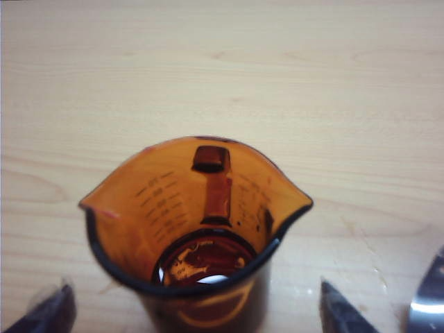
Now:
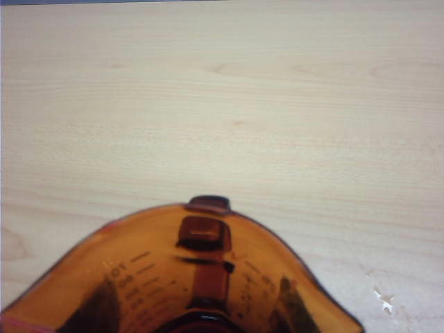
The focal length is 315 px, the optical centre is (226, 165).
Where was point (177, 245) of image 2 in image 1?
[192, 168]
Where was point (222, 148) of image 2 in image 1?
[223, 119]
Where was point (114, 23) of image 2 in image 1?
[123, 16]
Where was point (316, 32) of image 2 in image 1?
[307, 24]
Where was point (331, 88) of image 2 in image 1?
[318, 71]
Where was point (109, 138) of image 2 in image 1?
[127, 112]
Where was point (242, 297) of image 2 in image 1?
[239, 205]
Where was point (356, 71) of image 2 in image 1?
[340, 57]
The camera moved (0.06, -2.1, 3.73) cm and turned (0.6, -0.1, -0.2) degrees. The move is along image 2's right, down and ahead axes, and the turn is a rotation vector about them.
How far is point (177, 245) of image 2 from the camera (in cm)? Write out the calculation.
Match in image 1: (192, 168)
Lens distortion: small
With the camera's turn undone = (192, 168) rotated by (-0.6, 0.1, 0.2) degrees = (193, 171)
Parallax in y = 171 - 245 = -74 px
Pixels from centre = 171 - 165 = 6 px
Depth = (focal length * move down - pixels from centre * move ahead) / parallax = (315 * (-2.1) - 6 * 3.73) / (-74) = (-661.5 - 22.38) / (-74) = -683.88 / (-74) = 9.2 cm
